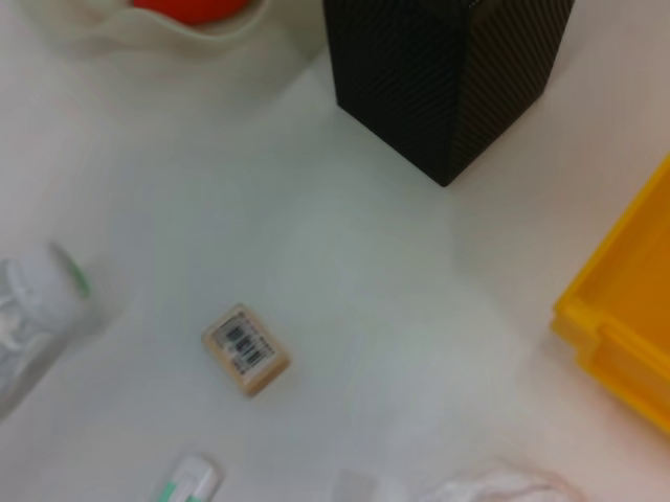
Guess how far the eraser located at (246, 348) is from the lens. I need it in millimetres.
256 millimetres

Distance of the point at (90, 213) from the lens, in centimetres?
30.4 centimetres

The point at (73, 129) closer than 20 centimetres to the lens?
no

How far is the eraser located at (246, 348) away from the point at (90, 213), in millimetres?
111 millimetres

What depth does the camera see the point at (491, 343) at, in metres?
0.261 metres

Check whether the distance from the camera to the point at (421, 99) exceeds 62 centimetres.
no

